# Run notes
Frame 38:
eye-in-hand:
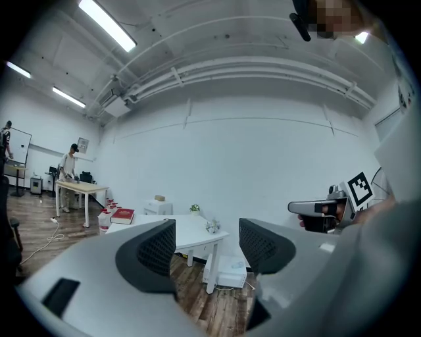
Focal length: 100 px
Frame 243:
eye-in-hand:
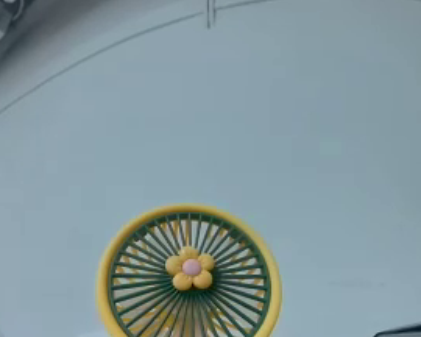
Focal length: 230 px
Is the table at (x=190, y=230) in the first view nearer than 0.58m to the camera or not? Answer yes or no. No
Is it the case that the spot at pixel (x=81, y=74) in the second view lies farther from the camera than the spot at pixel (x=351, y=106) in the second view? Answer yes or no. Yes
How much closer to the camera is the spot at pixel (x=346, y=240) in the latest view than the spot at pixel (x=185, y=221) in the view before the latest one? 0.33m
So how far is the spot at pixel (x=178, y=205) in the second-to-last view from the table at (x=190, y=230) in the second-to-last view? 0.71m
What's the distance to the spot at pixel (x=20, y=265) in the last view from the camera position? 1.09m
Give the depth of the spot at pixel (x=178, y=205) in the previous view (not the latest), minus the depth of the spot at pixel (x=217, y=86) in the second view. 0.47m
